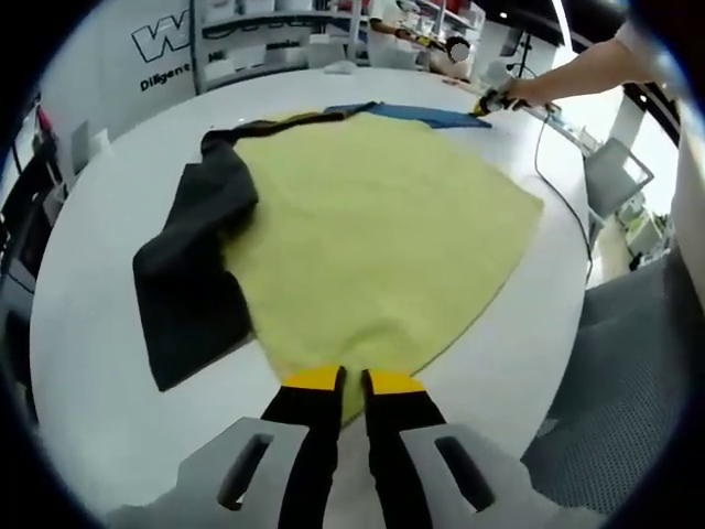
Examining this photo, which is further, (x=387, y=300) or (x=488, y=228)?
(x=488, y=228)

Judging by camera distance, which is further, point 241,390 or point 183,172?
point 183,172

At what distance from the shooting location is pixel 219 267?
14.7 centimetres

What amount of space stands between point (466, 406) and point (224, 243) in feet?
0.69

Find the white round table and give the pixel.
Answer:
(99, 363)

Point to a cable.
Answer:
(550, 184)

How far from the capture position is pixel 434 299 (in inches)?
6.11

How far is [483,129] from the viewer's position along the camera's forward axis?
423mm

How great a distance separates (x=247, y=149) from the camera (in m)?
0.26

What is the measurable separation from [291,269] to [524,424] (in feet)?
0.67

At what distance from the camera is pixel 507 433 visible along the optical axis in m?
0.10

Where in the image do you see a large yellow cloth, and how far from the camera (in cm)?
(375, 233), 18.6 cm

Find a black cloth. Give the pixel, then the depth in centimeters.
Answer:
(193, 281), 13.3 centimeters

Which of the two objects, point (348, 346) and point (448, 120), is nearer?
point (348, 346)

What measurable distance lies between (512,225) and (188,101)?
100.1 centimetres

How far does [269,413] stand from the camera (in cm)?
6.5

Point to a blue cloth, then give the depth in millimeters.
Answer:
[425, 112], 415 millimeters

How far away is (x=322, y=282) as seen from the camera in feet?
0.51

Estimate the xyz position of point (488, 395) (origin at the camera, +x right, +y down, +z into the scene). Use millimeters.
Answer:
(85, 85, 117)

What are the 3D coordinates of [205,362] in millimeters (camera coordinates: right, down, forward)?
(-94, 60, 113)

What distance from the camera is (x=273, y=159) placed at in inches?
9.54

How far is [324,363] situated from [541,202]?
35.9 cm
